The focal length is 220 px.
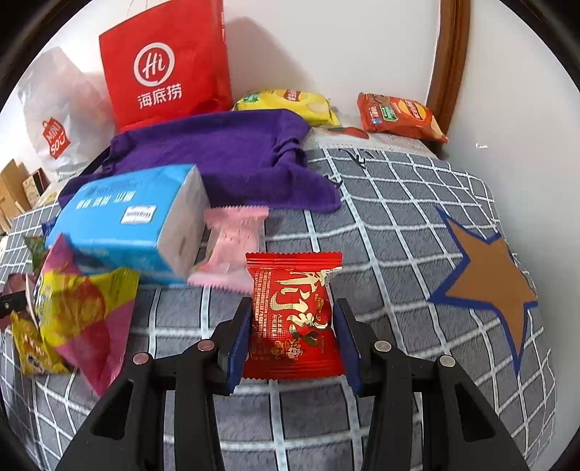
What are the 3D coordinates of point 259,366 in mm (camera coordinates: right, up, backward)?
(-16, -56, -93)

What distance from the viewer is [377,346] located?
0.073m

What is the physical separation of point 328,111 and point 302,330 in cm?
36.7

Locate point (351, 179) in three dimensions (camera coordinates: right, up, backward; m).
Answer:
(0.063, 0.073, -0.233)

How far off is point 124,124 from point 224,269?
0.409 m

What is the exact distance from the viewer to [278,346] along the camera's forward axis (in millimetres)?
96

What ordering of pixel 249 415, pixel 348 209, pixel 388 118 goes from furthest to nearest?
pixel 388 118 > pixel 348 209 > pixel 249 415

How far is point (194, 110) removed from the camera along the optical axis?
0.984 feet

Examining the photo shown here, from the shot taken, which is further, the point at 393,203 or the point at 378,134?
the point at 378,134

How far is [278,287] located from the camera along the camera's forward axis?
0.363ft

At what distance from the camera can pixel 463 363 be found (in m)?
0.109

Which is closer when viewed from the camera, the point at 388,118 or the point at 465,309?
the point at 465,309

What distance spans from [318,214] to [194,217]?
10.9 cm

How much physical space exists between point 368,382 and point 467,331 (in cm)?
12.8

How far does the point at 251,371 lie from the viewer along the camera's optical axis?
92mm

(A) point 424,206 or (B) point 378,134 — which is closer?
(A) point 424,206

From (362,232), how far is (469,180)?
10.76 inches

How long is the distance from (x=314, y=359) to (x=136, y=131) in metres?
0.457

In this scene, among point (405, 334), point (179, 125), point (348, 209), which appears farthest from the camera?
point (179, 125)

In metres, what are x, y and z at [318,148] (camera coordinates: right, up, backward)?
(0.031, 0.130, -0.276)

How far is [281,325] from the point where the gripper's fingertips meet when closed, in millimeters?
30

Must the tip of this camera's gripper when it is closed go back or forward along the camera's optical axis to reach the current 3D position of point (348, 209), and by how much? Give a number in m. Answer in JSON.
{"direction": "forward", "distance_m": 0.075}

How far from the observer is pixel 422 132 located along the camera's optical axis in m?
0.355

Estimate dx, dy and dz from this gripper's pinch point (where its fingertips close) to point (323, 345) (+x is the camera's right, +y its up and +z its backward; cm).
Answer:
(1.2, -1.0, 3.2)

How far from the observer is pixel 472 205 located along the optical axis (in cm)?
23.4

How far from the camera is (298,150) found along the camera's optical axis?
0.213m

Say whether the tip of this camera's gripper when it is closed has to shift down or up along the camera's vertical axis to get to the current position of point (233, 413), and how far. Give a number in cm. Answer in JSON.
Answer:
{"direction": "down", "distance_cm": 5.9}
